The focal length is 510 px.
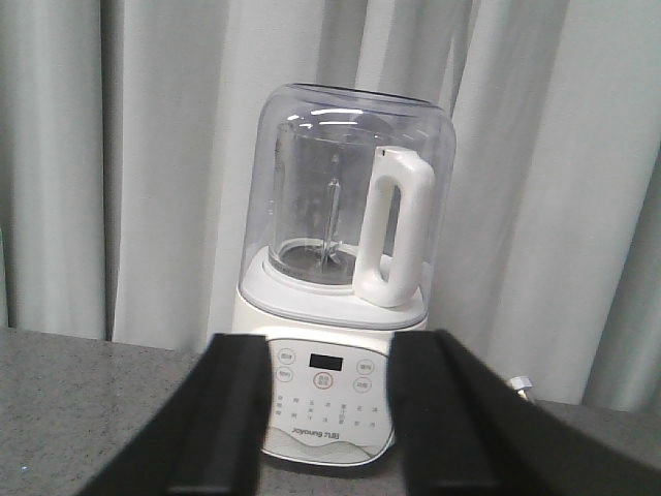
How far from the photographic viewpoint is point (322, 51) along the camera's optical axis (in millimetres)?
577

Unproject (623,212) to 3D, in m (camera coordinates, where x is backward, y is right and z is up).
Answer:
(-0.609, 0.346, 0.025)

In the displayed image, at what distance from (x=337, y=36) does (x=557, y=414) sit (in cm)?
54.4

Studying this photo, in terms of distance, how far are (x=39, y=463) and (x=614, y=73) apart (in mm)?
720

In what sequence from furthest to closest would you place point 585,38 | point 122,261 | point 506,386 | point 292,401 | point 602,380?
point 602,380 → point 122,261 → point 585,38 → point 292,401 → point 506,386

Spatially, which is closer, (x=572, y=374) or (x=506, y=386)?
(x=506, y=386)

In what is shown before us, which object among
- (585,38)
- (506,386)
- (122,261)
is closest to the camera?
(506,386)

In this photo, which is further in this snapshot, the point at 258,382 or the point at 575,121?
the point at 575,121

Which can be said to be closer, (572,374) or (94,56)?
(94,56)

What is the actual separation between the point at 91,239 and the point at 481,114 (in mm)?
499

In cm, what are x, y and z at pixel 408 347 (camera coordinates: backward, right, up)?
(-10.0, 1.5, -2.2)

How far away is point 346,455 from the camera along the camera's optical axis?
1.627ft

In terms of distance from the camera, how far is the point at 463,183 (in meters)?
0.615

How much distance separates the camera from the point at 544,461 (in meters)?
0.065

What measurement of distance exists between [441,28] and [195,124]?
0.310m

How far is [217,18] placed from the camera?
59.4 cm

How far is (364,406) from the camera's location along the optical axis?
48.1 cm

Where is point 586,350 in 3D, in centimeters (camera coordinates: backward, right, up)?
(-66.5, 33.0, -15.2)

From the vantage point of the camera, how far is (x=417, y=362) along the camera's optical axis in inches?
3.76

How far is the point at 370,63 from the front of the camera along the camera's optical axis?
1.918ft

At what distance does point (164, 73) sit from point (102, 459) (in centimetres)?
40.9

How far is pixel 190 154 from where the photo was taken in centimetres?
62.5

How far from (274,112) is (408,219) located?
0.159 metres
